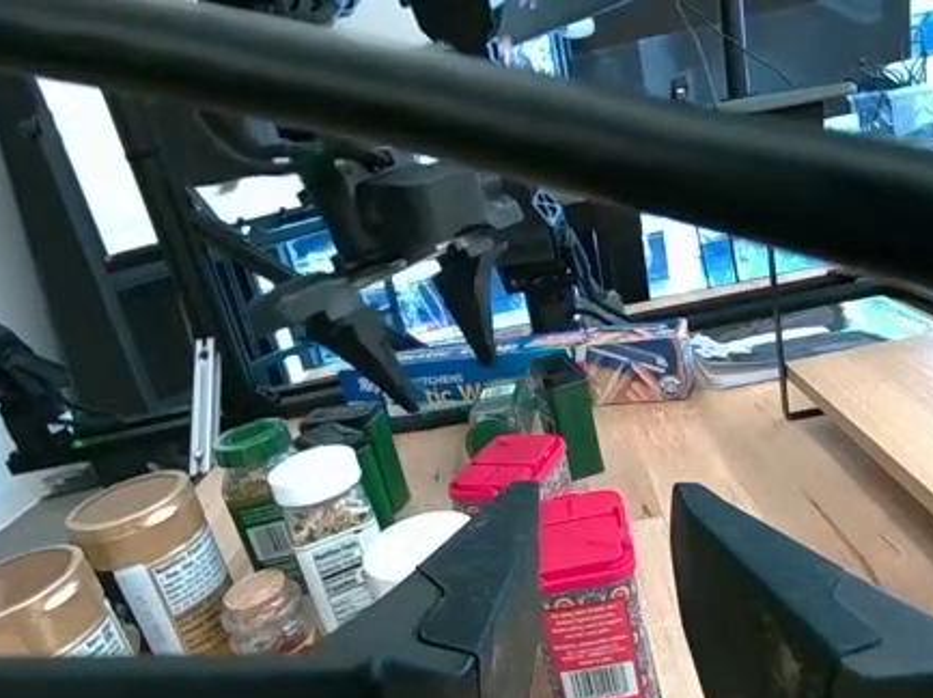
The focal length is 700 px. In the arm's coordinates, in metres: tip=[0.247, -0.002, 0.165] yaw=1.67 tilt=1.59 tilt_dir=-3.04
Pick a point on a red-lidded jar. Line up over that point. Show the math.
Red-lidded jar: at (582, 604)
Going straight down, the gripper lands: below the image
Offset right in the image: about -0.017 m
Offset up in the image: about 0.131 m
Image right, in the arm's axes = (cos(yaw), sin(yaw)) = (cos(1.67), sin(1.67)) = (-0.099, 0.995)
Image up, in the arm's axes = (-sin(yaw), cos(yaw)) = (-0.995, -0.099)
Move = offset right * image right + offset up * image up = -0.017 * (-0.099, 0.995) + 0.131 * (-0.995, -0.099) = (-0.129, -0.030) m
Goal = tip + move = (0.247, -0.002) + (-0.129, -0.030) = (0.118, -0.032) m
Distance to move = sqrt((-0.129)^2 + (-0.030)^2) = 0.132 m
Lined up to begin with (within 0.02 m)? 0.132 >= 0.02, so no
